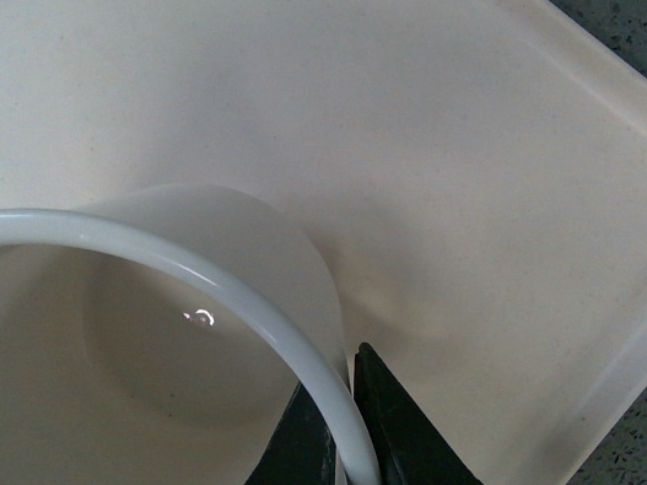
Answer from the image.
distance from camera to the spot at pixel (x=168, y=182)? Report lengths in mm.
Roughly 165 mm.
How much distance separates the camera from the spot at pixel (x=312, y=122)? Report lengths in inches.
Roughly 6.6 in.
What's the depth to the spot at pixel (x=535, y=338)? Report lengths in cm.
Roughly 17.7 cm.
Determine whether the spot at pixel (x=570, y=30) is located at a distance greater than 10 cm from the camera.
Yes.
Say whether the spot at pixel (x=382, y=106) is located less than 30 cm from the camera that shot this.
Yes.
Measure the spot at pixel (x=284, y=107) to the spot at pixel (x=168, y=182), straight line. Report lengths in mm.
Roughly 47 mm.
